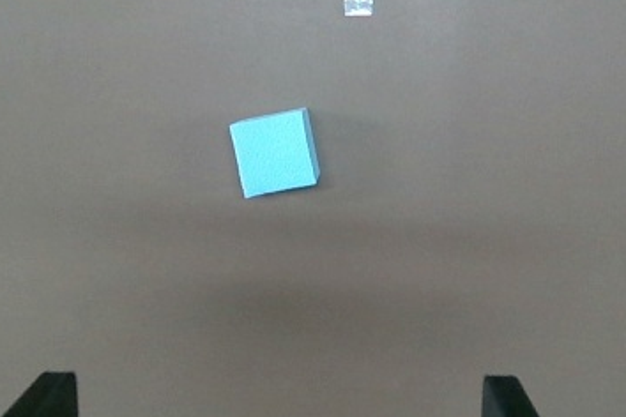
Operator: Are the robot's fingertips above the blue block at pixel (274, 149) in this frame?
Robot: No.
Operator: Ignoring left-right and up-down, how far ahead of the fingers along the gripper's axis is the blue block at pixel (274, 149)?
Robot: 38.2 cm.
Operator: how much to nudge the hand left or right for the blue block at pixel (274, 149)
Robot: Left by 3.0 cm.
